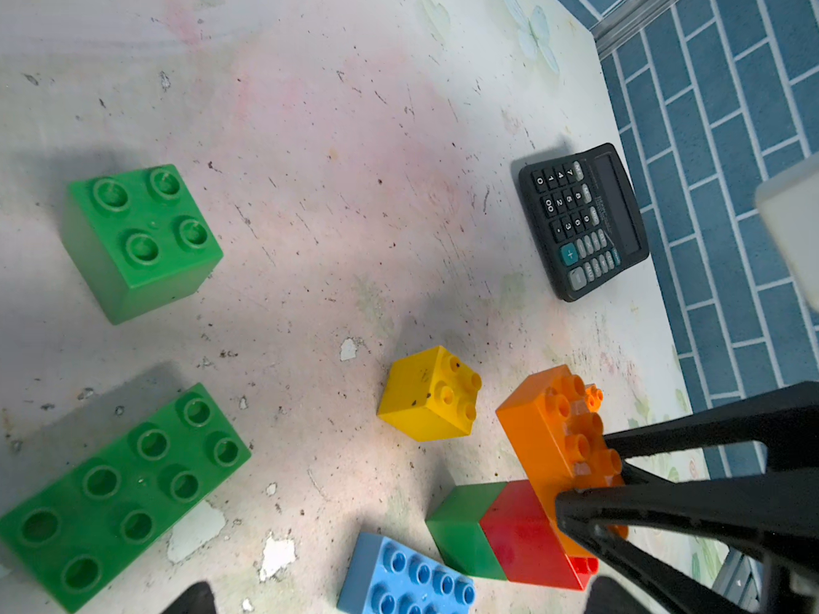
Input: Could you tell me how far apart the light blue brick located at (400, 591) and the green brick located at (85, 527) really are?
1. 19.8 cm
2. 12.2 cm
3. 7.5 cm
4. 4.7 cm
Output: 2
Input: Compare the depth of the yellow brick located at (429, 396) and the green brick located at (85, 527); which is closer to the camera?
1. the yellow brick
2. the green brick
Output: 2
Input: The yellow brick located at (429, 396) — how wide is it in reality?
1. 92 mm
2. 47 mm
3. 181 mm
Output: 2
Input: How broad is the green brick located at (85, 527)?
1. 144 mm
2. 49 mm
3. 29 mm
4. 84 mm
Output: 3
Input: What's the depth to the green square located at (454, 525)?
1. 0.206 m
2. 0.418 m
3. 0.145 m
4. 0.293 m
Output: 1
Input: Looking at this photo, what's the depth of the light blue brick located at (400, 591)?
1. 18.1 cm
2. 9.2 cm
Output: 1
